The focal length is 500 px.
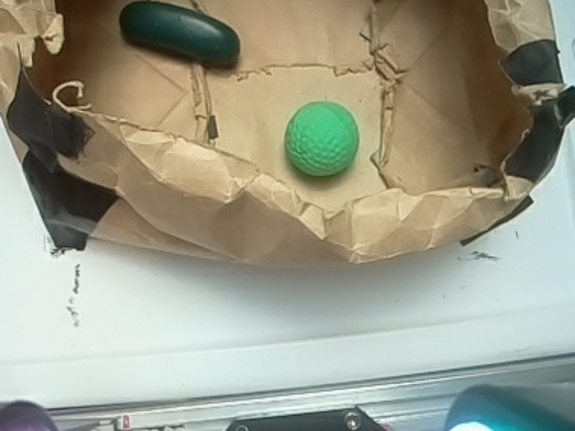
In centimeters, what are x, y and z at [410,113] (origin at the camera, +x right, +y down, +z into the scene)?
(7.7, -6.4, 32.5)

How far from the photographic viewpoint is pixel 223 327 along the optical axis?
1.030ft

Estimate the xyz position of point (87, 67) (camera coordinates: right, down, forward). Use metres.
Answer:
(-0.130, -0.097, 0.321)

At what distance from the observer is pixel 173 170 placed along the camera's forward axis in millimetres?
197

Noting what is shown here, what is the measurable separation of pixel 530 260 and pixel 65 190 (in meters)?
0.291

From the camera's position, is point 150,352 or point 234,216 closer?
point 234,216

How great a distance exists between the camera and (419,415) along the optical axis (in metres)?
0.312

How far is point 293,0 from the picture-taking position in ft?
1.112

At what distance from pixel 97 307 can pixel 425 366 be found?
214 mm

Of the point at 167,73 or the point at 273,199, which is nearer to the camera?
the point at 273,199

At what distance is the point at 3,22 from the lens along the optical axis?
21.9cm

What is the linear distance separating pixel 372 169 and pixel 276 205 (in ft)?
0.444

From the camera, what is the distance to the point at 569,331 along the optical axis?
0.329m

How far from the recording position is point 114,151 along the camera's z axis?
19.9 centimetres

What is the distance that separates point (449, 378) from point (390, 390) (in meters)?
0.039

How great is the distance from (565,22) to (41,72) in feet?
1.134

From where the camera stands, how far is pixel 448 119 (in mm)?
322

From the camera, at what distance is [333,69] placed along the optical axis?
1.092 ft

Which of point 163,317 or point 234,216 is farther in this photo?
point 163,317

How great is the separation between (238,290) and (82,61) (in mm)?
181

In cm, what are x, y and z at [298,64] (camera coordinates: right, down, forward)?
(0.7, -9.8, 33.2)
